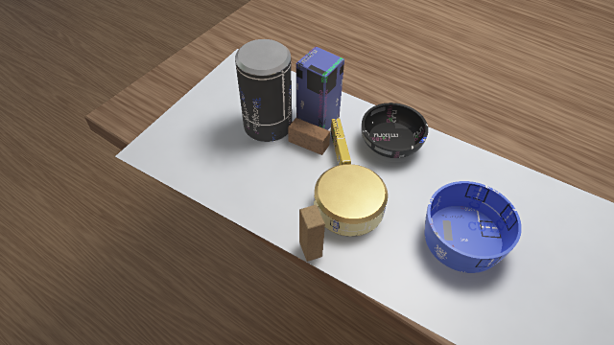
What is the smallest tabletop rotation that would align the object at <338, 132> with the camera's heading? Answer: 9 degrees
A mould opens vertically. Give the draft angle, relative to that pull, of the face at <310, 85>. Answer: 0 degrees
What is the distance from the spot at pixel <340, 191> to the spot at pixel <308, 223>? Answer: 8.3 cm
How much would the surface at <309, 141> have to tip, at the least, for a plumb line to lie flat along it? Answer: 1 degree
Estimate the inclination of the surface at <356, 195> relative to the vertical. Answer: 90 degrees
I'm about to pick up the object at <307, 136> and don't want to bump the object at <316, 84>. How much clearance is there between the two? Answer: 1.0 cm
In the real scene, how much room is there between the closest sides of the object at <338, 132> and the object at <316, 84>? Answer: 0.4 cm
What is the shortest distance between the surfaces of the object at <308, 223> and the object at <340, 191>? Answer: 1.7 cm
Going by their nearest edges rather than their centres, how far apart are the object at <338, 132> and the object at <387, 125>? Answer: 2.3 cm
